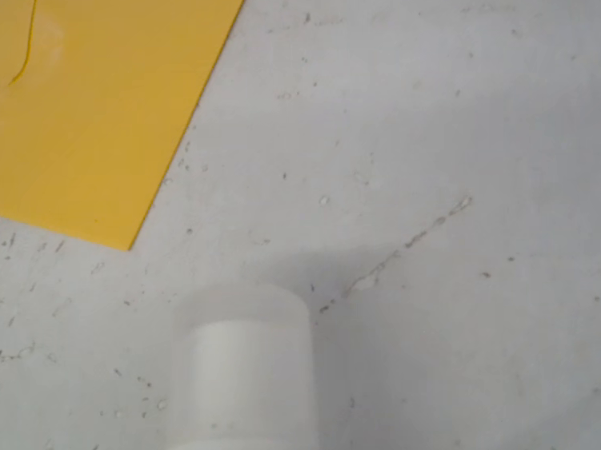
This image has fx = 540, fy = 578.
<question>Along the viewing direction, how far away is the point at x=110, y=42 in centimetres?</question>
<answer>20.2 centimetres</answer>
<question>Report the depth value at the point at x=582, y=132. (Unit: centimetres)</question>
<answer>15.9 centimetres</answer>
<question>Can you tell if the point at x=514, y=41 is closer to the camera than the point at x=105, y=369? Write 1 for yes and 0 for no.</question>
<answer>0</answer>
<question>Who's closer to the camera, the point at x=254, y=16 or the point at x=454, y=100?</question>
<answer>the point at x=454, y=100</answer>
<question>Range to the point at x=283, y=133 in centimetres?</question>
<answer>17.1 centimetres</answer>
